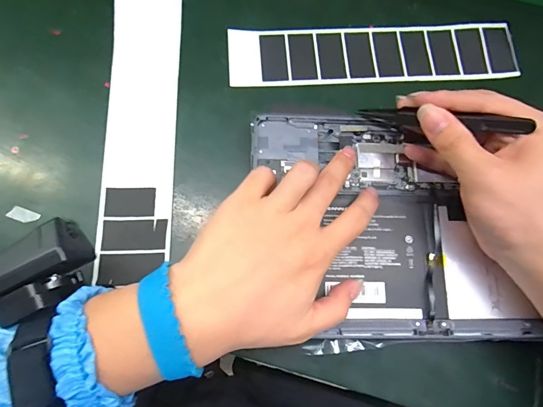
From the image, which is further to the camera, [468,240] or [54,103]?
[54,103]

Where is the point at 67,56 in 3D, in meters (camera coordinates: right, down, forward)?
(-0.183, -0.132, 0.322)

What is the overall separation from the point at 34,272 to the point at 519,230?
277 mm

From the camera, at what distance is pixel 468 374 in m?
0.27

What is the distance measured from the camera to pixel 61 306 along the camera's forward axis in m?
0.20

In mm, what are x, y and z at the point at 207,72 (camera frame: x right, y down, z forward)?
(-57, -118, 321)

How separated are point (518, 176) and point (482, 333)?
0.12m

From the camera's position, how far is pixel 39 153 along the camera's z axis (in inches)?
11.87

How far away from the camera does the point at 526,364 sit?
275 millimetres

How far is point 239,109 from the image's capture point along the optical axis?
0.32 metres

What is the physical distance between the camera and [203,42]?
12.83 inches

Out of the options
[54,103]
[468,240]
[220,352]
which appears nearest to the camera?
[220,352]

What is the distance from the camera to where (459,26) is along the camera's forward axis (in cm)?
34.3

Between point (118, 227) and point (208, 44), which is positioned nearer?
point (118, 227)

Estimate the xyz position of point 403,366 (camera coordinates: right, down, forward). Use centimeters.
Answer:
(9.7, 12.0, 26.4)

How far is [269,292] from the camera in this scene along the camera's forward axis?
0.683 ft

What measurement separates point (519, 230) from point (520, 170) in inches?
1.39

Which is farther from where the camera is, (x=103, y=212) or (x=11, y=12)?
(x=11, y=12)

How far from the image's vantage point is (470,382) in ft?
0.87

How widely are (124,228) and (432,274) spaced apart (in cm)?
23.8

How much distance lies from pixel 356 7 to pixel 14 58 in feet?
1.04

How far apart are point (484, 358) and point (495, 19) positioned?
0.31m

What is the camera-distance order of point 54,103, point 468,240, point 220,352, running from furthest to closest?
point 54,103 → point 468,240 → point 220,352
